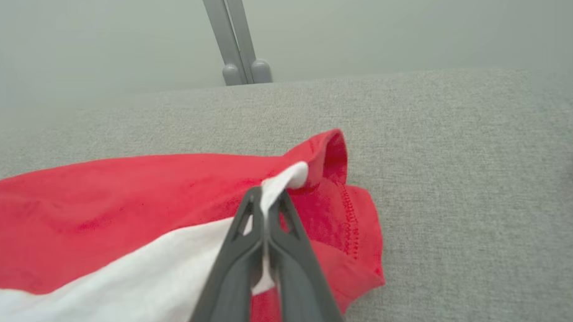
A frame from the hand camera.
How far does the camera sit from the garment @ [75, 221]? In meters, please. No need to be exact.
0.15 m
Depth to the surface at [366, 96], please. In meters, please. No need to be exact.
0.29 m
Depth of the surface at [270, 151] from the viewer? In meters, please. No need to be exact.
0.24 m
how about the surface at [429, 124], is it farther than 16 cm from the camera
Yes
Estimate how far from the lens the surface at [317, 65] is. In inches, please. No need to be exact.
26 in
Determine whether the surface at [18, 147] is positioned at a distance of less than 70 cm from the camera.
Yes
